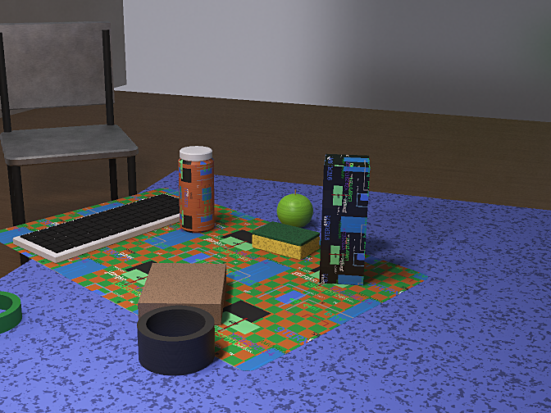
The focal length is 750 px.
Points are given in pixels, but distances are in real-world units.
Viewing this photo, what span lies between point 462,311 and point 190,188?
535mm

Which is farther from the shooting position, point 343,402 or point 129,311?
point 129,311

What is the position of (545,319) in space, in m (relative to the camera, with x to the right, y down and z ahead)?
(0.390, 0.164, 1.099)

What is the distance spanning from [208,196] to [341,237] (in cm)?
31.7

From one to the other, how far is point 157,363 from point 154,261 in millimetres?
361

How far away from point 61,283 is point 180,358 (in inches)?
13.67

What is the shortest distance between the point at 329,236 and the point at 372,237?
0.813 ft

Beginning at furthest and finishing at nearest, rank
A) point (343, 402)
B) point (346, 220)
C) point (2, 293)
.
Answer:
point (346, 220) > point (2, 293) > point (343, 402)

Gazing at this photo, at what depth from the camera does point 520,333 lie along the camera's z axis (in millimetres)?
1059

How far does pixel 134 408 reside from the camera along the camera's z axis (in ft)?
2.83

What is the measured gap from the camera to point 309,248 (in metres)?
1.31

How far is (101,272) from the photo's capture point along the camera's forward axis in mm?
1226

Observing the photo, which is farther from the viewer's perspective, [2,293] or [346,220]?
[346,220]

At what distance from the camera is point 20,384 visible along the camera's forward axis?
2.970 ft

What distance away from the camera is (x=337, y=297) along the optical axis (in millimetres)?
1154

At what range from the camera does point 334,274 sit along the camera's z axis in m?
1.20

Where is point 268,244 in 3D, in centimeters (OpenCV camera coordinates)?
(-1.2, 6.7, 131.8)

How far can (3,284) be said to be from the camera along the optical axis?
1.17m

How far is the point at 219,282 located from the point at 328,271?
185mm

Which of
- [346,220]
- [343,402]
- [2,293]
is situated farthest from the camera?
[346,220]

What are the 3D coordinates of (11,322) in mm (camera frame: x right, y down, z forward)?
(-366, 161, 1034)

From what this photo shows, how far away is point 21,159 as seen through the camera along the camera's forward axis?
2425mm

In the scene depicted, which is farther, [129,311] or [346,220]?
[346,220]
